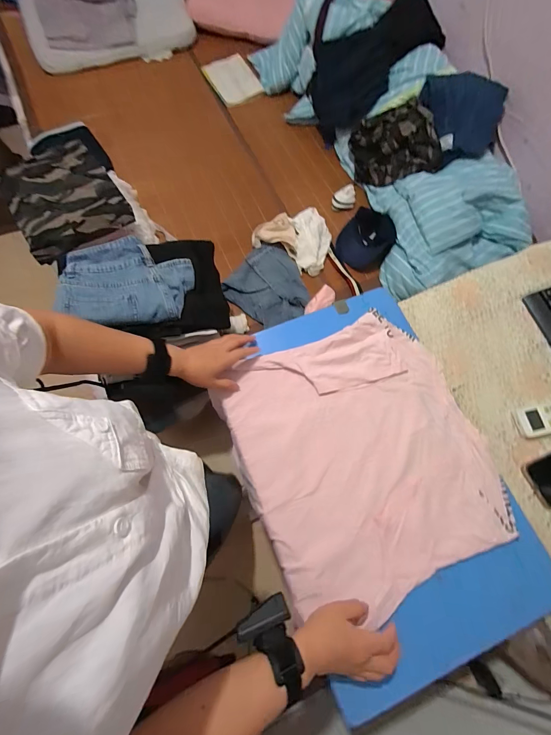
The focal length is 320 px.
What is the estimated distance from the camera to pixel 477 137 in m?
1.032

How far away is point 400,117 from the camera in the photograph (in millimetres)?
1066

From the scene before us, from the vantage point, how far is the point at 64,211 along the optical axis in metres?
0.800

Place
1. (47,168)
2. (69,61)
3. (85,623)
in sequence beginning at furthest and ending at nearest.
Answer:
(69,61) > (47,168) > (85,623)

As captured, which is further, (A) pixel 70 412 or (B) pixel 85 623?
(A) pixel 70 412

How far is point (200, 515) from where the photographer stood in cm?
34.0

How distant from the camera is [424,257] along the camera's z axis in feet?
3.263

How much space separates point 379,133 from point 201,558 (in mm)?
1325

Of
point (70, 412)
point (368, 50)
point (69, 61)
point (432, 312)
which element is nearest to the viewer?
point (70, 412)

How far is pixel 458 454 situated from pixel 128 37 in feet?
6.812

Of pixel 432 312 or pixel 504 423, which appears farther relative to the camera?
pixel 432 312

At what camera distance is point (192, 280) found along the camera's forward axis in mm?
691

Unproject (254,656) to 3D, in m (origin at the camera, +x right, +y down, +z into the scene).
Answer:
(-0.024, 0.337, 0.380)

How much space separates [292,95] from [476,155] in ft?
2.624

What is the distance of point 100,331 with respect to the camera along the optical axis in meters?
0.420

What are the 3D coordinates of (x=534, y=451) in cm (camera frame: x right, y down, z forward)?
(47.4, 15.2, 59.8)

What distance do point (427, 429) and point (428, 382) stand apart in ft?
0.291

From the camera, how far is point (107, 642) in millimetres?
177

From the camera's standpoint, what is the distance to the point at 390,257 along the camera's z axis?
3.518ft

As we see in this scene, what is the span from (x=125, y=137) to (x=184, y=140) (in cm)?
25.7

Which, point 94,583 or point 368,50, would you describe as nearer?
point 94,583

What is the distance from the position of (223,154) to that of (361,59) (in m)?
0.613

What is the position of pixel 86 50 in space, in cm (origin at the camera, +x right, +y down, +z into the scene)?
(-84.2, -141.4, 137.7)
